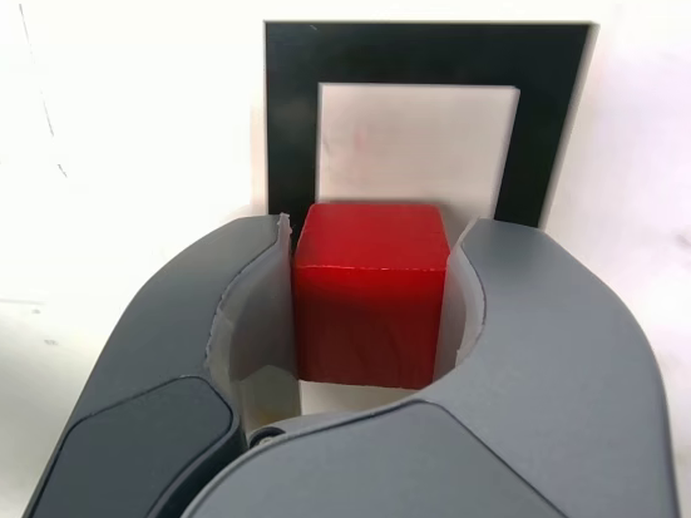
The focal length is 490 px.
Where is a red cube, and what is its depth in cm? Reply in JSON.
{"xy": [349, 317], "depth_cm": 12.9}
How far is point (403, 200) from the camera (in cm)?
17.2
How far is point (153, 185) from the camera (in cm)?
17.9
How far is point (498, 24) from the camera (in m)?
0.143
